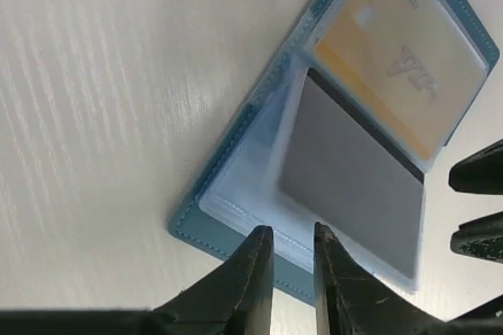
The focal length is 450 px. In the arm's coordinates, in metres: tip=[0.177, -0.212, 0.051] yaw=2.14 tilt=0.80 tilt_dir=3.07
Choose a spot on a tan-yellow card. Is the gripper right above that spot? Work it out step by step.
Tan-yellow card: at (392, 45)
Spot straight below the gripper: (247, 208)
Error right in the picture ≈ 0.069 m
Error up in the picture ≈ 0.063 m
Picture right, in the arm's axes = (cos(yaw), sin(yaw)) = (cos(2.14), sin(2.14)) = (-0.539, 0.842)
Picture up, in the arm's axes = (-sin(yaw), cos(yaw)) = (-0.842, -0.539)
Move = error right · picture right + error up · picture up = 0.069 · (-0.539, 0.842) + 0.063 · (-0.842, -0.539) = (-0.090, 0.024) m
Goal = tip + move = (0.177, -0.212) + (-0.090, 0.024) = (0.087, -0.188) m
Distance to move = √((-0.090)² + 0.024²) = 0.093 m
Lined up (within 0.02 m)? 0.093 ≥ 0.02, so no
